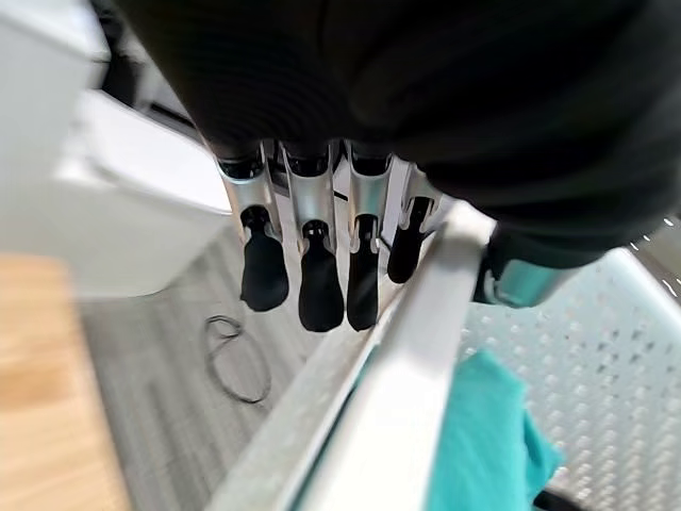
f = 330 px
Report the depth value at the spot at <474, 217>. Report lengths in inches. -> 4.7
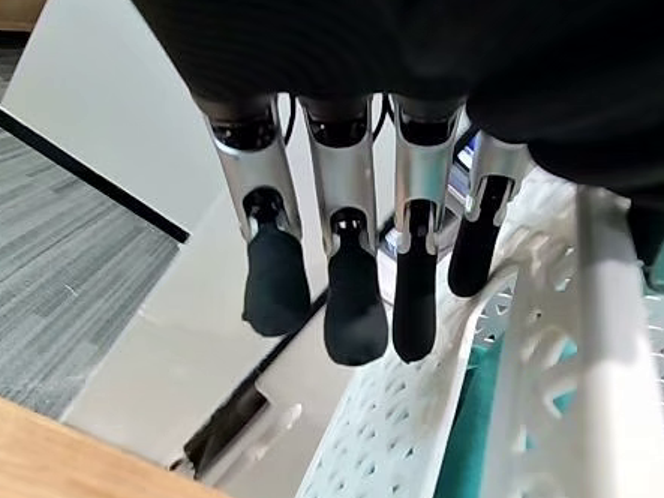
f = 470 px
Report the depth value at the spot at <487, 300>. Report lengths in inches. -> 5.3
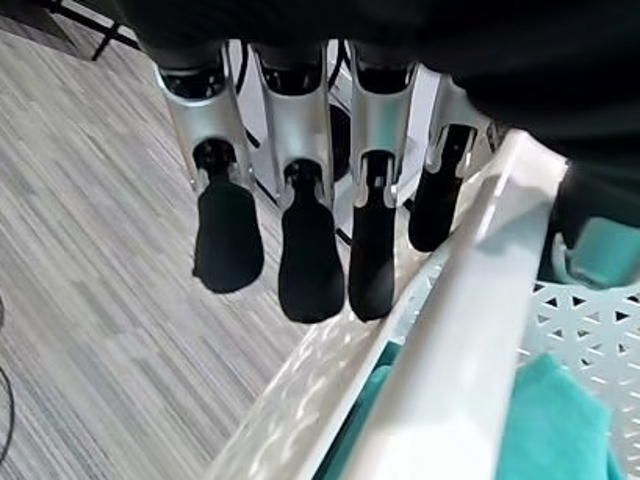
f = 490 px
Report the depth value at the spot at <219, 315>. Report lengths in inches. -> 56.2
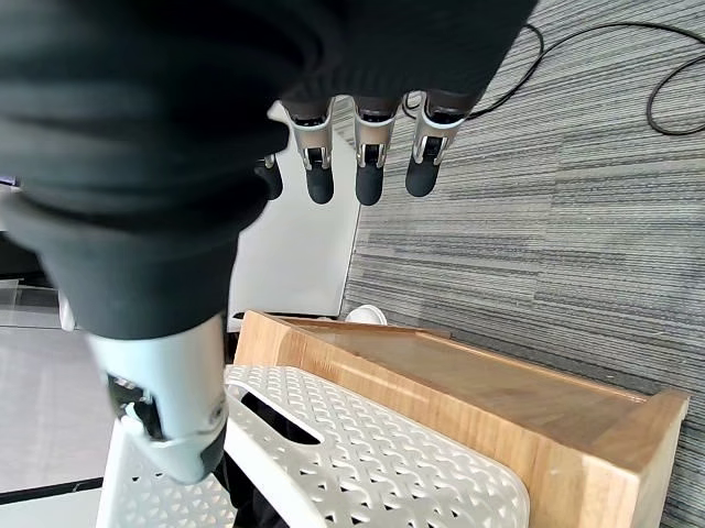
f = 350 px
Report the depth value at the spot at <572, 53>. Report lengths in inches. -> 23.7
